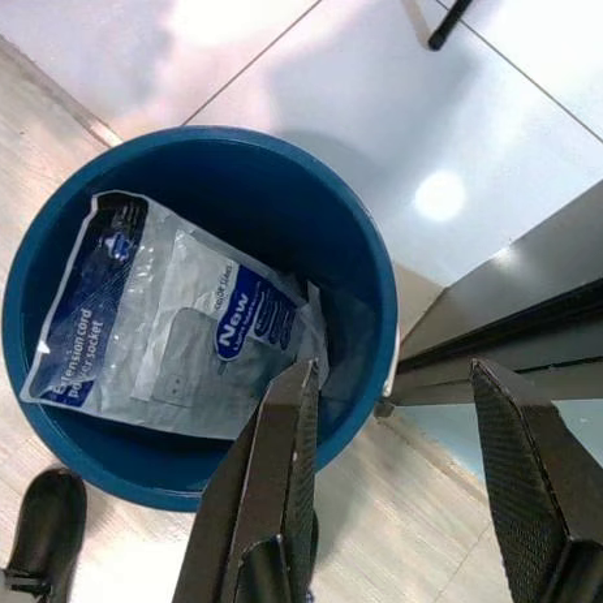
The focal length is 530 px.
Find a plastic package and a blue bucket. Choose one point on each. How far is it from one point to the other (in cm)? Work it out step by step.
Plastic package: at (171, 332), depth ≈ 46.3 cm
Blue bucket: at (366, 280), depth ≈ 46.4 cm
Gap across the image ≈ 17.5 cm
Depth gap = 46.4 - 46.3 = 0.1 cm
Straight-line distance = √(gap across the image² + depth gap²) = √(17.5² + 0.1²) = 17.5 cm
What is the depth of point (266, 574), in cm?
7.0
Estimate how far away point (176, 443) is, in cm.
52.0
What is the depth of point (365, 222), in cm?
42.7
